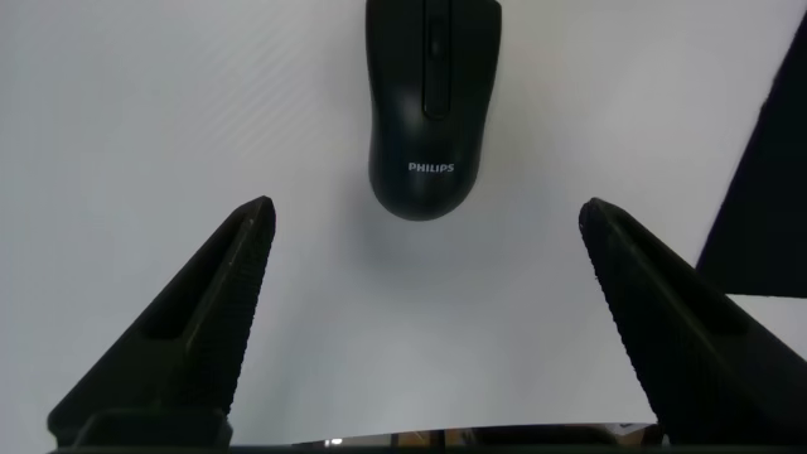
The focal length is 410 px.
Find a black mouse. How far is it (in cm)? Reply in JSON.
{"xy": [433, 37], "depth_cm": 16.5}
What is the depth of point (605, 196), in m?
0.231
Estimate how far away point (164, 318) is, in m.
0.080
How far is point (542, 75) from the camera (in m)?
0.204
